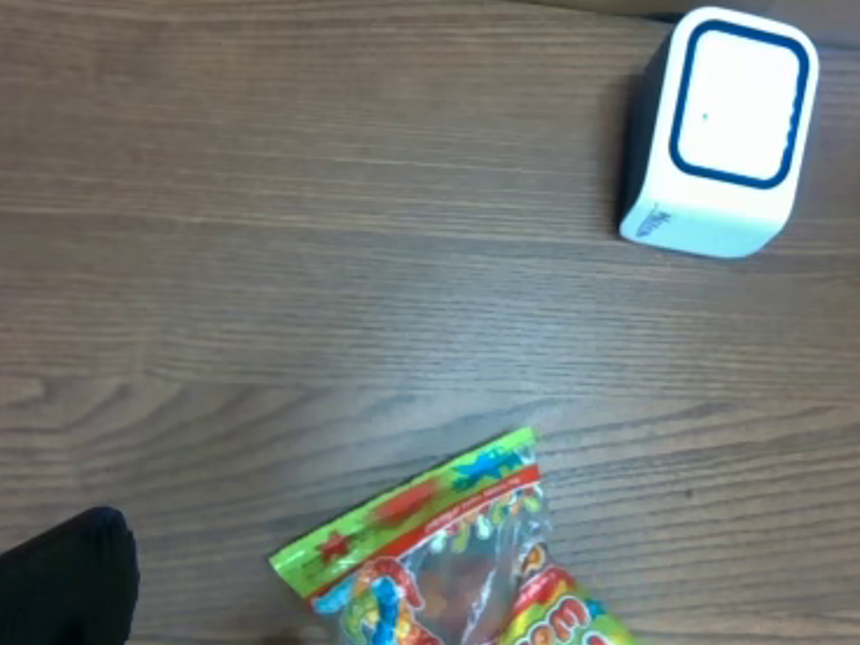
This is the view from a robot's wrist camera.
Input: Find: distance between gripper tips and the Haribo bag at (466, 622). Tell me briefly.
Output: roughly 11.6 in
Input: The white barcode scanner closer than 10 in to the fingertips? (Y/N)
Output: N.
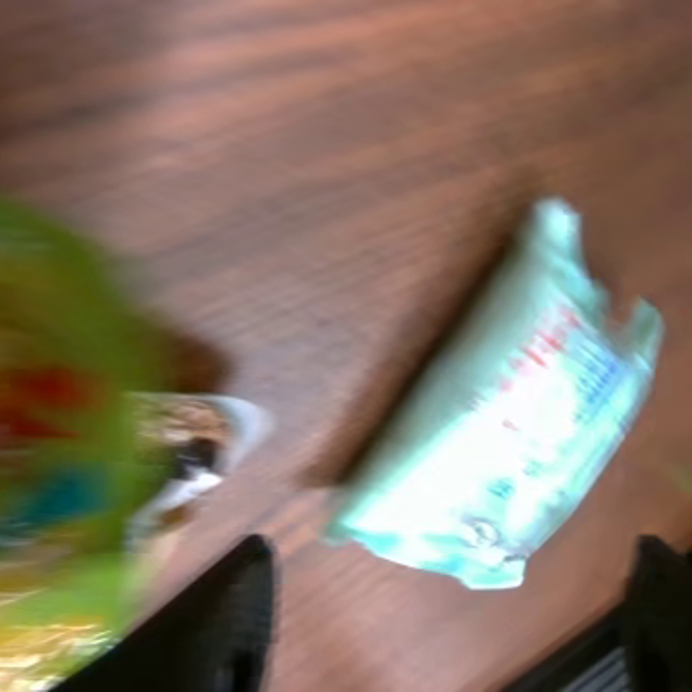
Input: Find: distance between gripper tips and the pale green packet. Tell me briefly.
Output: roughly 3.9 in
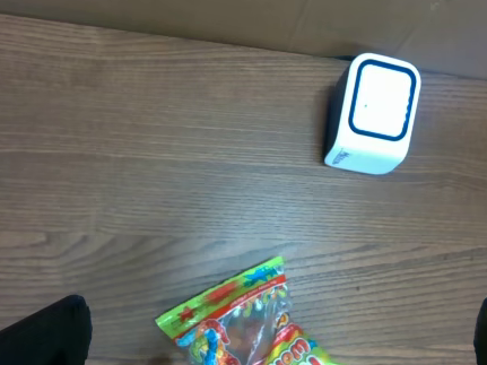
Input: Find: distance between gripper tips and the Haribo bag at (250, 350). Tell me briefly.
Output: roughly 11.6 in
